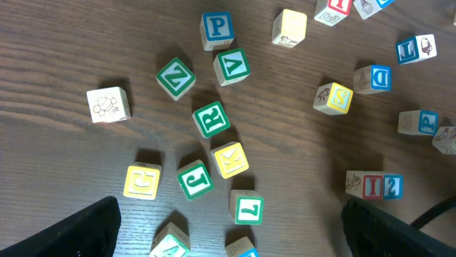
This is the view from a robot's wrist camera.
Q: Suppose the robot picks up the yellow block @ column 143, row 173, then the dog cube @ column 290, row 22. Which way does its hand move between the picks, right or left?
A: right
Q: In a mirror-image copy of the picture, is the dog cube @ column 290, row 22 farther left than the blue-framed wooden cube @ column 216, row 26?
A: yes
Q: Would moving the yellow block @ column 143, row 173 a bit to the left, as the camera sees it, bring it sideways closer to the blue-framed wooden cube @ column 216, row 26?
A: no
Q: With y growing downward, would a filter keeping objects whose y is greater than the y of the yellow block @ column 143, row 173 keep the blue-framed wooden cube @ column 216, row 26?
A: no
